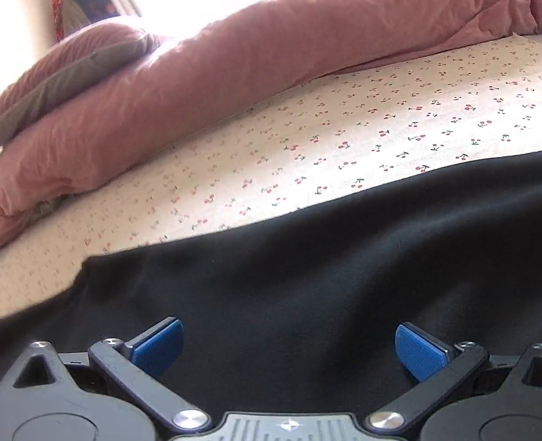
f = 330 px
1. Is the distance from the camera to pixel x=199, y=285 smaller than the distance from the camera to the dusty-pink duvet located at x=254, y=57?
yes
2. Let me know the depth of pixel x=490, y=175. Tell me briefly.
Pixel x=490, y=175 sits 18.3 cm from the camera.
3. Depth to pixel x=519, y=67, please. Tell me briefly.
The camera is separated from pixel x=519, y=67 by 34.4 cm.
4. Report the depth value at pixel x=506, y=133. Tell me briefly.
The distance from the camera to pixel x=506, y=133 is 24.6 cm.
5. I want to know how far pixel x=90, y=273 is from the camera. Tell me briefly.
From the viewpoint of this photo, pixel x=90, y=273 is 29.1 cm away.
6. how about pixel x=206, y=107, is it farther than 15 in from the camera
yes
